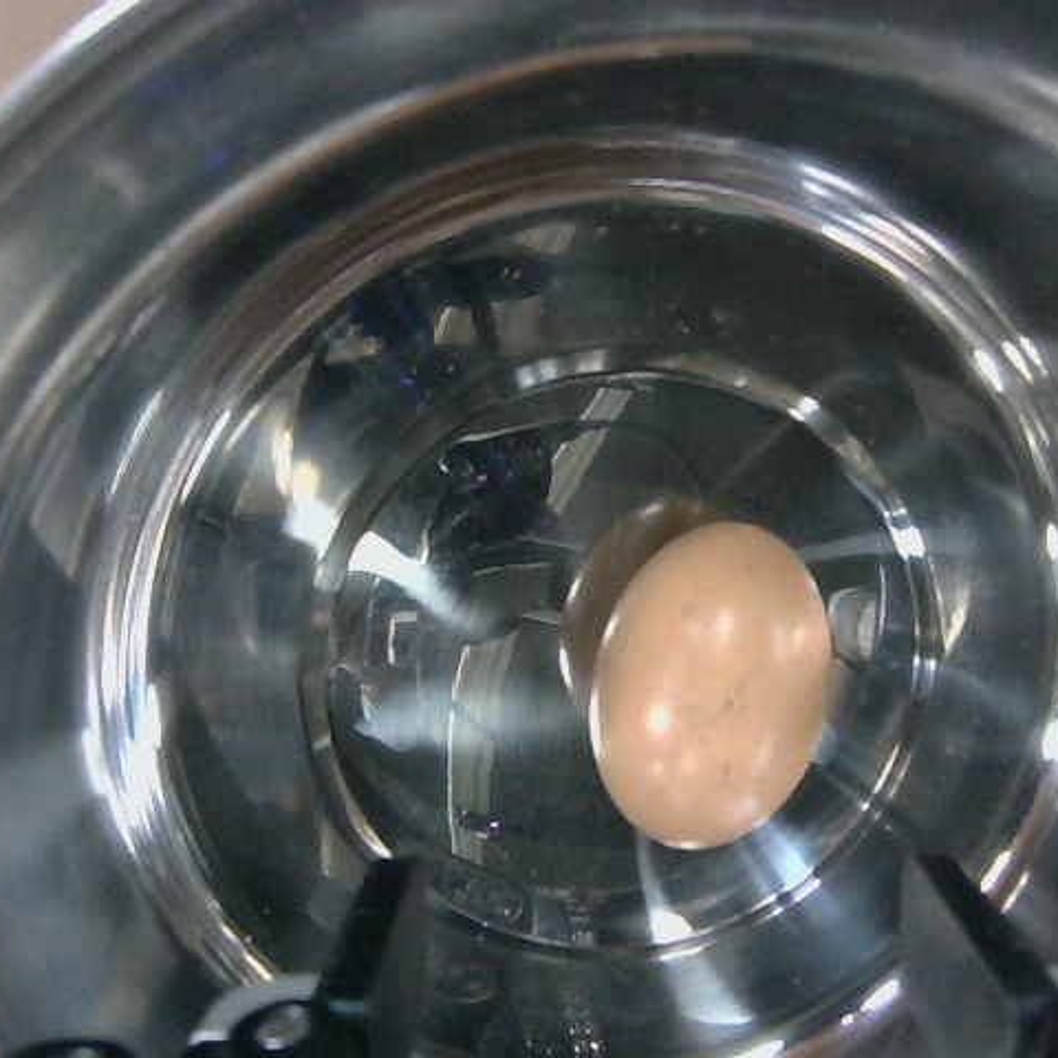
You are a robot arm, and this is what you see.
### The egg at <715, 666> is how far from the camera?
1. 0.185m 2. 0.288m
1.

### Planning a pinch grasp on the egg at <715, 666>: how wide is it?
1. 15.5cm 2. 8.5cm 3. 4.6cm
3.

